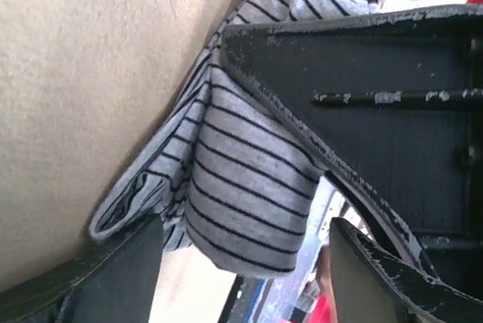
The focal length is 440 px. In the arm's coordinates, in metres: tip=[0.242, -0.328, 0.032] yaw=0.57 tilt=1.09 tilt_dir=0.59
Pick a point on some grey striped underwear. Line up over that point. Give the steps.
Grey striped underwear: pixel (224, 174)
Where the gripper would land: (242, 223)
Gap right in the image: about 0.003 m
Gap up in the image: about 0.018 m
Image right, in the arm's axes = (cos(yaw), sin(yaw)) = (cos(0.57), sin(0.57)) = (0.842, 0.540)
Image up, in the arm's axes = (-sin(yaw), cos(yaw)) = (-0.540, 0.842)
Move = gap right * image right + gap up * image up = 0.003 * (0.842, 0.540) + 0.018 * (-0.540, 0.842) = (-0.007, 0.017) m
New position = tip + move = (0.242, -0.328) + (-0.007, 0.017) = (0.235, -0.311) m
Length of the move = sqrt((-0.007)^2 + 0.017^2) = 0.018 m
Lined up already (within 0.02 m)? 0.018 < 0.02, so yes
